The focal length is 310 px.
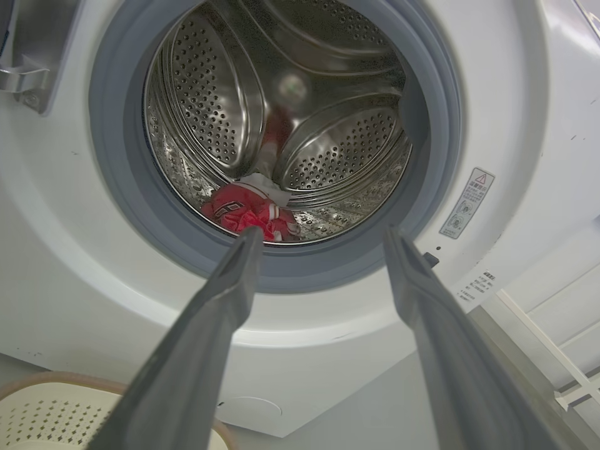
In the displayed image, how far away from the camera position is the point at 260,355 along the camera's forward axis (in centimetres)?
42.8

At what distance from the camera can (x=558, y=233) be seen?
0.311m

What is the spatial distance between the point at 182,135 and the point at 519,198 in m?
0.627

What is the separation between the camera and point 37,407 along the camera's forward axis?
0.382 m

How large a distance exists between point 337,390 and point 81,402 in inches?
13.37

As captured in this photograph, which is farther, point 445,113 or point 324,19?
point 324,19

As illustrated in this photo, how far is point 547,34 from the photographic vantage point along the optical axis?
21.0cm

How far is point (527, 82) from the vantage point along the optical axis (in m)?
0.239

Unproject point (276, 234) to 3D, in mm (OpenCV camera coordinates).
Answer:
(-37, 16, 498)

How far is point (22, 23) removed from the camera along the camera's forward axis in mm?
233

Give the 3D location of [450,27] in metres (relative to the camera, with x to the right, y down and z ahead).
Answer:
(0.118, -0.156, 0.227)

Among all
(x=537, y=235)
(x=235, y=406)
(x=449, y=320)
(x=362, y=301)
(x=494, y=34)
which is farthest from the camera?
(x=235, y=406)

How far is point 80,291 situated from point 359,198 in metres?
0.526

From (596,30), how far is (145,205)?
428mm

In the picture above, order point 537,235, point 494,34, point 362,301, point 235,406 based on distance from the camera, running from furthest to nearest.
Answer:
1. point 235,406
2. point 362,301
3. point 537,235
4. point 494,34

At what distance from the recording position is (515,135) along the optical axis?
26.8cm

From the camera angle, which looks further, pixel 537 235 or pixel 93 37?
pixel 537 235

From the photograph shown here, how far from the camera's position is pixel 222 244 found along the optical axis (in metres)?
0.415

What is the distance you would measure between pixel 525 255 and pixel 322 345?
27.3 cm

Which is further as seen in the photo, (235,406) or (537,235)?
(235,406)

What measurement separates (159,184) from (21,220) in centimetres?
13.1

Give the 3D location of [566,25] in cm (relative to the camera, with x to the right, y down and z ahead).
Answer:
(20.3, -15.3, 20.6)

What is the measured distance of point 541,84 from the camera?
0.233m
